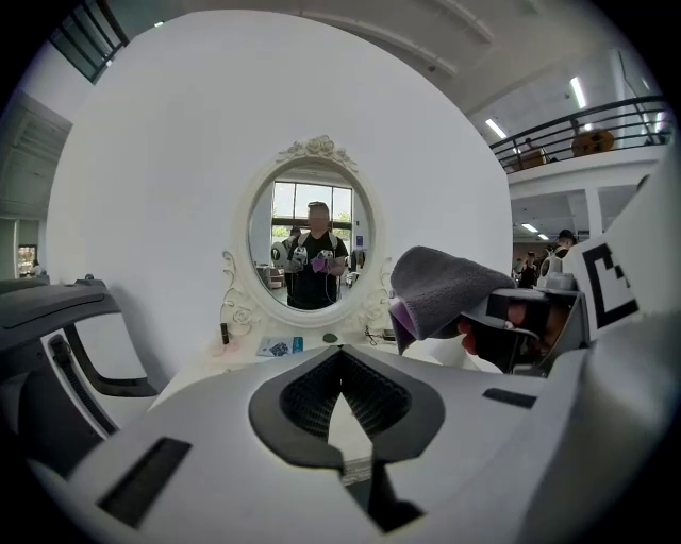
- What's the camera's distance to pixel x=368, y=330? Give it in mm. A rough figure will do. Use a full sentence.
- The camera sees pixel x=368, y=330 at a depth of 613 mm.
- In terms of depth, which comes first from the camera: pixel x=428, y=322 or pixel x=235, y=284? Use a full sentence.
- Of pixel x=428, y=322 and pixel x=235, y=284, the shallower in depth is pixel x=428, y=322.
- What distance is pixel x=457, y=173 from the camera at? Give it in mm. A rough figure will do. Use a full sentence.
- Seen from the camera, pixel x=457, y=173 lies at a depth of 687 mm.
